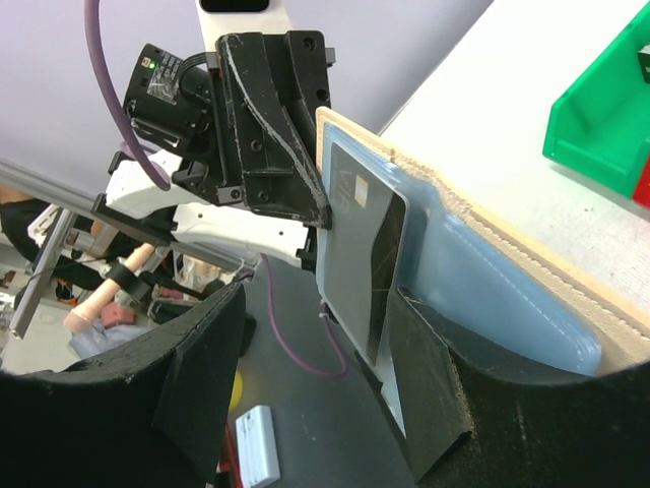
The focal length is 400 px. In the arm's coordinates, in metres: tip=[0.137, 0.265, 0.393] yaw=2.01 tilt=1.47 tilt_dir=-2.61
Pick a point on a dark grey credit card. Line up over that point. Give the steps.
Dark grey credit card: at (361, 249)
Going straight down, the gripper lands at: (602, 415)
Gap right in the image ≈ 0.008 m (as if seen from straight overhead; perspective puts the point's pixel left of the landing spot)
Gap up in the image ≈ 0.023 m
Image right, in the arm's axes = (cos(yaw), sin(yaw)) = (cos(2.01), sin(2.01)) = (-0.425, 0.905)
Image up, in the arm's axes = (-sin(yaw), cos(yaw)) = (-0.905, -0.425)
Move = gap right · image right + gap up · image up = 0.008 · (-0.425, 0.905) + 0.023 · (-0.905, -0.425) = (-0.024, -0.003) m
New position = tip + move = (0.137, 0.265) + (-0.024, -0.003) = (0.113, 0.262) m
Distance to move = √((-0.024)² + (-0.003)²) = 0.024 m
Lined up already (within 0.02 m)? 0.024 ≥ 0.02, so no
